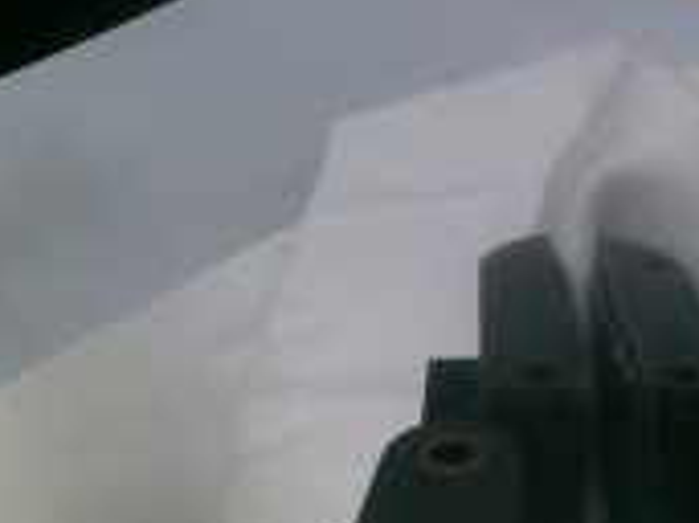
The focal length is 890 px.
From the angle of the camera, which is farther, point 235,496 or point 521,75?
point 521,75

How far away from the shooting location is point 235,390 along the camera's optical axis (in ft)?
1.037

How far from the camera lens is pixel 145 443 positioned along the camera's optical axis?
0.310m

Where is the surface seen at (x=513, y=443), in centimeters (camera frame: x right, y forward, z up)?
(1.3, 7.0, -1.5)

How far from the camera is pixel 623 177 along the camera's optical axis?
126 millimetres

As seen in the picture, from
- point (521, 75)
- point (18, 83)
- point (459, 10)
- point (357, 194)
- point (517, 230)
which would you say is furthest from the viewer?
point (18, 83)

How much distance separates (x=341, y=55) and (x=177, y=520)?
0.272m

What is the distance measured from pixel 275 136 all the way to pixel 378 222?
10.0 cm

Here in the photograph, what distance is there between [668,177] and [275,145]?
0.312 m

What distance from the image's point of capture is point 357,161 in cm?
38.0

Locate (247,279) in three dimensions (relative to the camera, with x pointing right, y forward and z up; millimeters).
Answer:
(-38, 356, -7)

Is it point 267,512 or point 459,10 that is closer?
point 267,512

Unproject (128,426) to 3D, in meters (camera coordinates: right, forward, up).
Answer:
(-0.073, 0.317, -0.056)

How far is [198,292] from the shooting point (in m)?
0.359

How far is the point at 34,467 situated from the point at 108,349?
0.169 ft

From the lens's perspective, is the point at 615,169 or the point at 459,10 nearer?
the point at 615,169

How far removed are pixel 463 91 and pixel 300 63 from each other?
113 millimetres

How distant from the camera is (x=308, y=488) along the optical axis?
10.83 inches

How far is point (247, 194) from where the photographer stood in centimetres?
40.4

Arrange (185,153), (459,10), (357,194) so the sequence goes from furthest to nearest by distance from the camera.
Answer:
1. (459,10)
2. (185,153)
3. (357,194)

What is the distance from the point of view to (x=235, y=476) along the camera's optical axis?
28.7cm

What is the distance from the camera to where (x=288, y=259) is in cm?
35.8

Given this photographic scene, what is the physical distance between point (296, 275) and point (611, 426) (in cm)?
26.5
